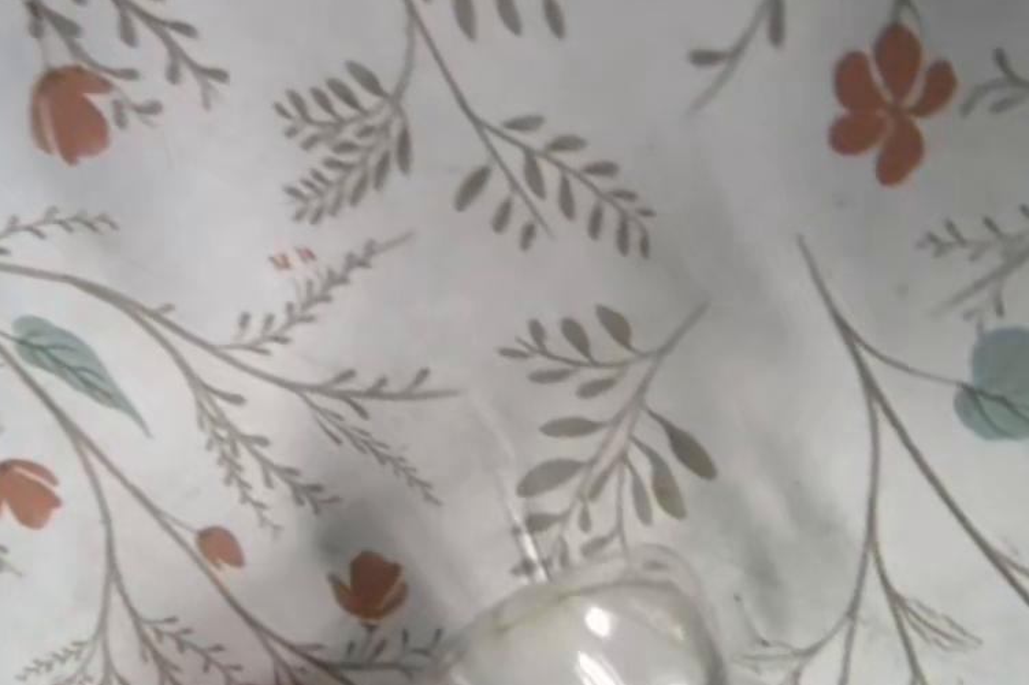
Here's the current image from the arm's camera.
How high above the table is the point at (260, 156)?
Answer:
0 mm
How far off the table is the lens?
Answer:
136 mm
